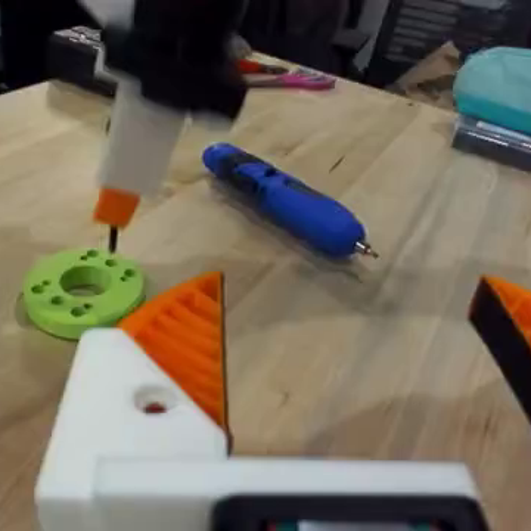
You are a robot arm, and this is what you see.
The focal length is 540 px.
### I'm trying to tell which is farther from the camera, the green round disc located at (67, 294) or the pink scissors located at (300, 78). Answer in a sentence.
It's the pink scissors.

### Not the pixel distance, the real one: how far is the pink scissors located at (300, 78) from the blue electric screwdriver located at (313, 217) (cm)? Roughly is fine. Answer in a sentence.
It comes to 47 cm.

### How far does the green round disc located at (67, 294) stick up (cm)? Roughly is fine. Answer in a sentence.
I'd say 2 cm.

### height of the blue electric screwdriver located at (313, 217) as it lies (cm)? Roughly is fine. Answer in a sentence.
I'd say 4 cm.

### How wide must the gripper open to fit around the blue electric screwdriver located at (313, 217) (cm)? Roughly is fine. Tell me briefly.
4 cm

